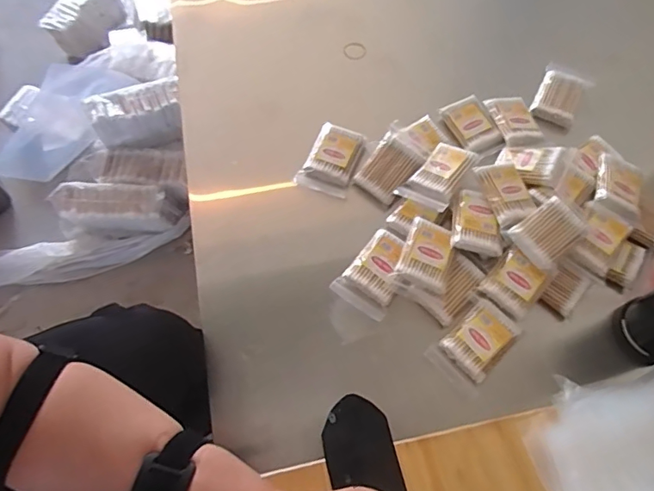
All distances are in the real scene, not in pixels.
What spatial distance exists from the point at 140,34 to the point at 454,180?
0.899 meters

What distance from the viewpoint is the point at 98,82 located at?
3.294ft

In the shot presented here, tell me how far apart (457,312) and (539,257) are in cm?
10.4

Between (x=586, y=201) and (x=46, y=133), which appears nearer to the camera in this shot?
(x=586, y=201)

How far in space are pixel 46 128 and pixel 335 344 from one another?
891 millimetres

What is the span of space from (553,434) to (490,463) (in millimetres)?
60

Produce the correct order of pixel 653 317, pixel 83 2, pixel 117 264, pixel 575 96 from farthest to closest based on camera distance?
1. pixel 83 2
2. pixel 117 264
3. pixel 575 96
4. pixel 653 317

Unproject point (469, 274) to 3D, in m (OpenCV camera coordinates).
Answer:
(0.158, 0.032, 0.524)

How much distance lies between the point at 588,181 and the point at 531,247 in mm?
125

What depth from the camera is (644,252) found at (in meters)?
0.520

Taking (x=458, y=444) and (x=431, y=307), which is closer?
(x=458, y=444)

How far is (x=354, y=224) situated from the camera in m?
0.566

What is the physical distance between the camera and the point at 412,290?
1.694ft

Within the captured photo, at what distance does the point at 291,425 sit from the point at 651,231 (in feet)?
1.510

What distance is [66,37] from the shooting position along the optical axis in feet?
4.294

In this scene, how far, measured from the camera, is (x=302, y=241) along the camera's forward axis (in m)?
0.563

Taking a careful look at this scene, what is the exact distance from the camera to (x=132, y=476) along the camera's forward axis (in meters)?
0.342

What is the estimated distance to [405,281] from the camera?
20.37 inches

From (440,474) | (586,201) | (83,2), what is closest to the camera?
(440,474)

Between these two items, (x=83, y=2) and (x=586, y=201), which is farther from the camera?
(x=83, y=2)

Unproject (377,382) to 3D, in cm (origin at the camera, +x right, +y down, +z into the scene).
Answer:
(5.3, 14.3, 50.4)

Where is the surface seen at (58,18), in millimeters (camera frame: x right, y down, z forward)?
(-635, -541, 1209)

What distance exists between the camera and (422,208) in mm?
549
